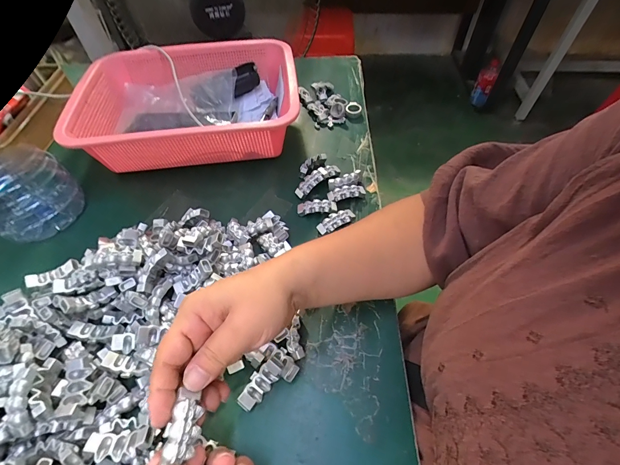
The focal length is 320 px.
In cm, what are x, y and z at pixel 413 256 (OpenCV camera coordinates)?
(9.5, 2.2, 29.5)

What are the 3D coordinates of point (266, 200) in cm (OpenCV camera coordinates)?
(-5.7, -4.3, 42.4)

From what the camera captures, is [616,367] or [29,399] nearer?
[616,367]

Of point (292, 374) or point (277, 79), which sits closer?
point (292, 374)

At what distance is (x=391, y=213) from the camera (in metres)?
0.32

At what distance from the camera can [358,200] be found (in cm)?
41.2

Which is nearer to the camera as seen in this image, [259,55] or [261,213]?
[261,213]

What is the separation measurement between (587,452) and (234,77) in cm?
52.1

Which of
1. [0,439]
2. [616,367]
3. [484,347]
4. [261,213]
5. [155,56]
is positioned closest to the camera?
[616,367]

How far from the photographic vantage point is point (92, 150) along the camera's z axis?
0.40m

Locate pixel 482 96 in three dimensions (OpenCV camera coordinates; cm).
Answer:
(90.4, -71.1, 167.8)

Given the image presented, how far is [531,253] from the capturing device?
18.9 cm

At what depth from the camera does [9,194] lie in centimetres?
36.0

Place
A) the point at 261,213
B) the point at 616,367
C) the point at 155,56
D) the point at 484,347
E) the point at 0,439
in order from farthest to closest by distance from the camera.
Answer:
the point at 155,56, the point at 261,213, the point at 0,439, the point at 484,347, the point at 616,367

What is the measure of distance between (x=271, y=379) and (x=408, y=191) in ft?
4.12

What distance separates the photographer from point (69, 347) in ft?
0.96

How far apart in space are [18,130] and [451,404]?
0.61 meters

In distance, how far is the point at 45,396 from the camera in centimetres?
26.0

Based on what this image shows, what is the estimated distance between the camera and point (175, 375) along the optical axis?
21.2 cm

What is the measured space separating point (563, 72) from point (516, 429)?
2.25 meters

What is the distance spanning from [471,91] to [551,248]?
6.029 ft

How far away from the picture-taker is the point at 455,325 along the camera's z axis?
0.740 feet

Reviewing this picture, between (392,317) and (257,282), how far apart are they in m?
0.16
